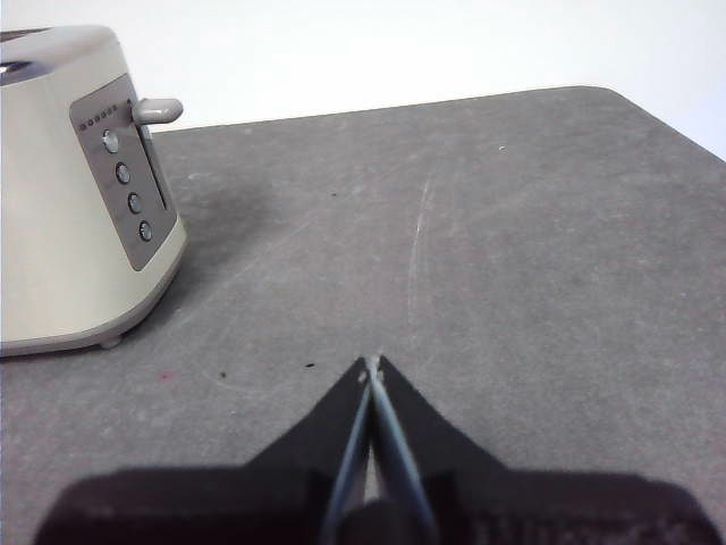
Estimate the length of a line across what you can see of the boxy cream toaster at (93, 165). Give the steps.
Actual size ≈ 19.6 cm
Endpoints: (93, 26), (93, 343)
Size in the image = 343 - 26 = 317 px
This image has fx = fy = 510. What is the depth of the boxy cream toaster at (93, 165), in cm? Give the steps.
Distance = focal length * actual size / size in the image = 510 * 19.6 / 317 = 31.5 cm
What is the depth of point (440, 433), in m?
0.090
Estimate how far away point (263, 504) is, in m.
0.053
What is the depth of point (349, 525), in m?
0.094
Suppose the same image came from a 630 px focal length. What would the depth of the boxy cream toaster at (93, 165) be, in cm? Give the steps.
Distance = focal length * actual size / size in the image = 630 * 19.6 / 317 = 39.0 cm
